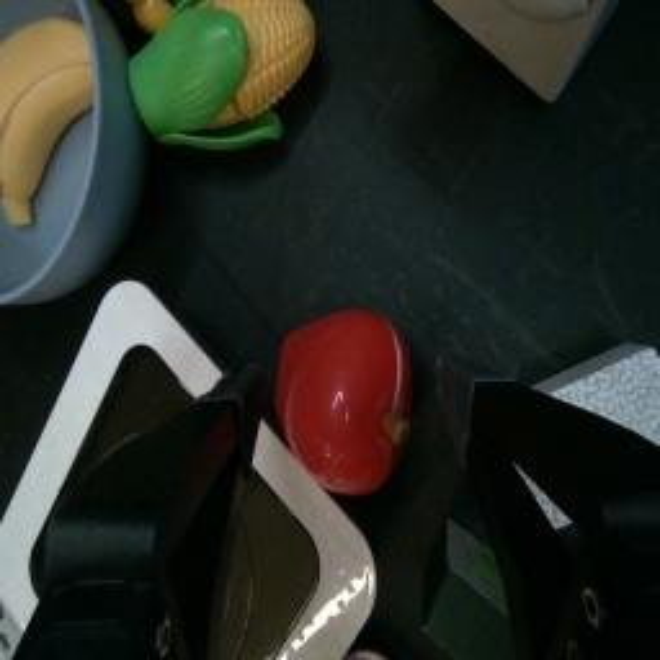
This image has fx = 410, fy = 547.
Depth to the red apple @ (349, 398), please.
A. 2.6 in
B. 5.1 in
B.

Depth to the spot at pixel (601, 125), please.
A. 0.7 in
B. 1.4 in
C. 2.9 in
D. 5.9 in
D.

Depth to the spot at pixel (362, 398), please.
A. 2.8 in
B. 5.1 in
B.

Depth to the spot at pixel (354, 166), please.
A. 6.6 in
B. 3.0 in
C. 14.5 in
A.

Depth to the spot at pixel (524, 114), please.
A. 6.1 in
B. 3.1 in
A.

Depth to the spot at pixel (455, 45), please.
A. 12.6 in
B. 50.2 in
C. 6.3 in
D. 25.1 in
C.

